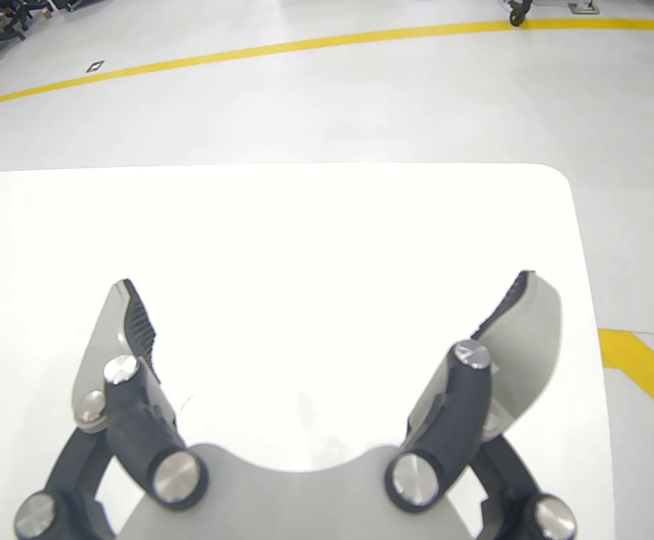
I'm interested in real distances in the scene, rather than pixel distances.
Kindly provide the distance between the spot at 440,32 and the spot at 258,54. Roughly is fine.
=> ~38in
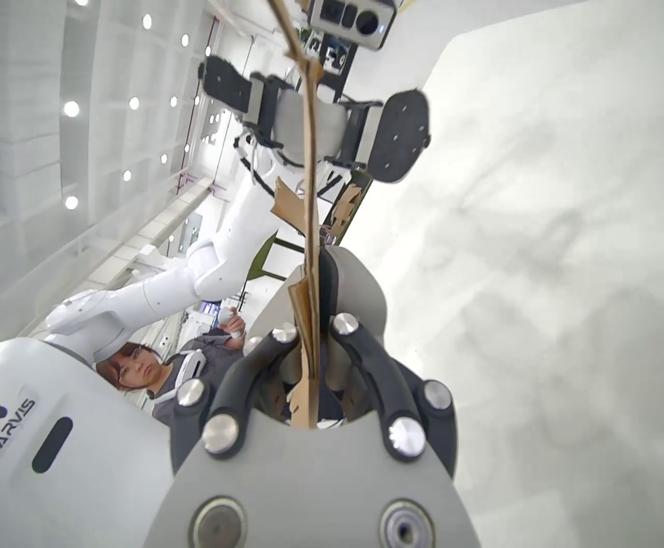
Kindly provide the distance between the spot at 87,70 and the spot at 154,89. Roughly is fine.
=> ~62in
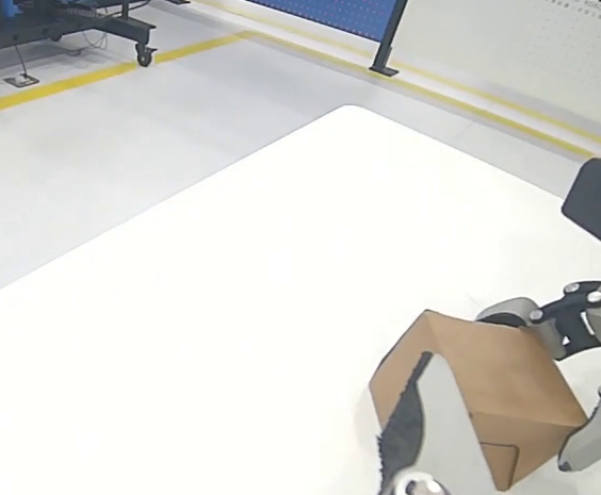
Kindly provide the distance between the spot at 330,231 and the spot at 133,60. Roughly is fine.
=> ~96in
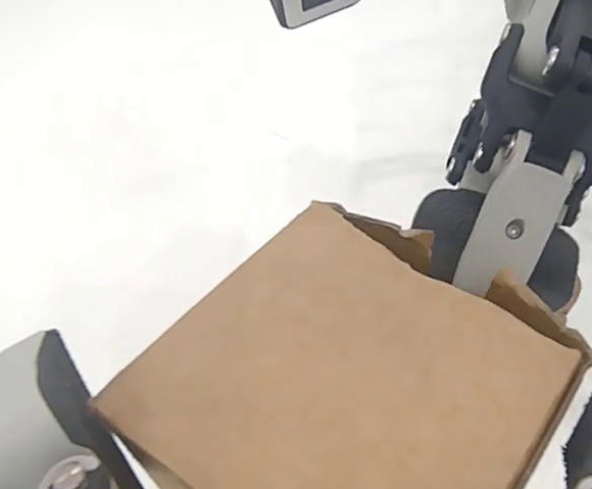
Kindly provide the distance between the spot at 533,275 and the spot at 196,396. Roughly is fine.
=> ~4in
